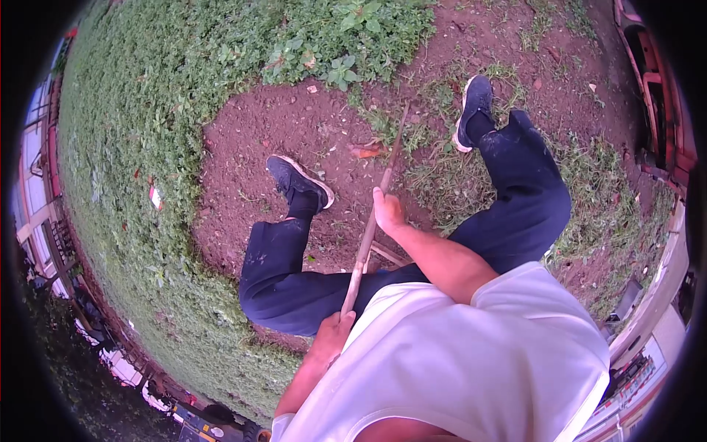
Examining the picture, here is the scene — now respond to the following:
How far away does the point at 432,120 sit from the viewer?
0.637 m

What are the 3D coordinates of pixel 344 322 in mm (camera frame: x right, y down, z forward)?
(-31, 218, 441)

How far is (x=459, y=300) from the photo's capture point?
32.9cm

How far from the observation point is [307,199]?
692 mm

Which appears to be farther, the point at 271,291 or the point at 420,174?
the point at 420,174

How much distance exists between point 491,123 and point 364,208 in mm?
517

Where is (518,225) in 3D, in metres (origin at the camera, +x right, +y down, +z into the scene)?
(0.269, 0.011, 0.314)

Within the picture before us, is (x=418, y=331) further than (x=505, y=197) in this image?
No

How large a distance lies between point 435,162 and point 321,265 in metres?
0.608

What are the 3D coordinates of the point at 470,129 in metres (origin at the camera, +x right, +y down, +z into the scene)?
(0.327, -0.262, 0.568)

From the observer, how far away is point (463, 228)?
0.467 m

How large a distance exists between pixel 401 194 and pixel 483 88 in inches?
18.93

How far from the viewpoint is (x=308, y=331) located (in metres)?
0.478

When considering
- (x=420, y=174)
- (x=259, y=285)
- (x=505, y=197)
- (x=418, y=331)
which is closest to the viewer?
(x=418, y=331)

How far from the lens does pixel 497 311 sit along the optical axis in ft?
0.620

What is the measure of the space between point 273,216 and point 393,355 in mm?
752

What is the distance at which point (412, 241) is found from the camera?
45.6 centimetres

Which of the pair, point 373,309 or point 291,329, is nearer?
point 373,309

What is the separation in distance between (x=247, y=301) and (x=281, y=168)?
43.5 cm

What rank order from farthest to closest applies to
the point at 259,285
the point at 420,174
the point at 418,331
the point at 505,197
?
the point at 420,174
the point at 259,285
the point at 505,197
the point at 418,331

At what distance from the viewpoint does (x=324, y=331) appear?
42.6 cm

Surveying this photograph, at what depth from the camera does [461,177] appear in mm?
707

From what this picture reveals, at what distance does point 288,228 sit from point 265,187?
0.978ft
